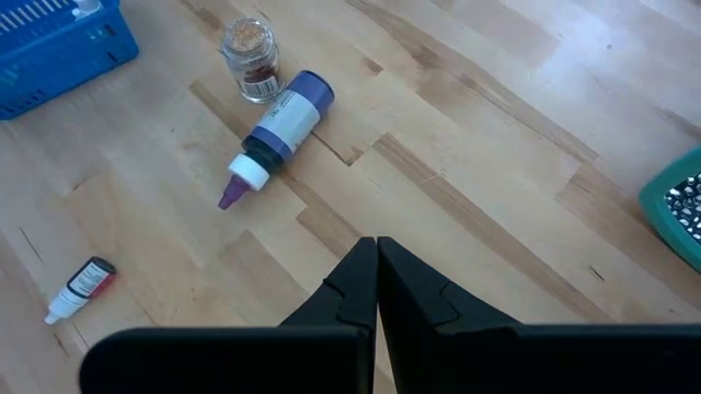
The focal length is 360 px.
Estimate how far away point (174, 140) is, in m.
0.291
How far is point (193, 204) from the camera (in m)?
0.272
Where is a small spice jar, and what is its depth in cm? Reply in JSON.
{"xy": [249, 47], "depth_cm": 25.0}
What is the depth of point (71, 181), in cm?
28.2
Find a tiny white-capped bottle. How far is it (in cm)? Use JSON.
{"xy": [93, 277], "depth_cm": 23.8}
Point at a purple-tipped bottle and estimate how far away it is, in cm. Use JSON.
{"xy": [288, 122], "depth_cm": 25.7}
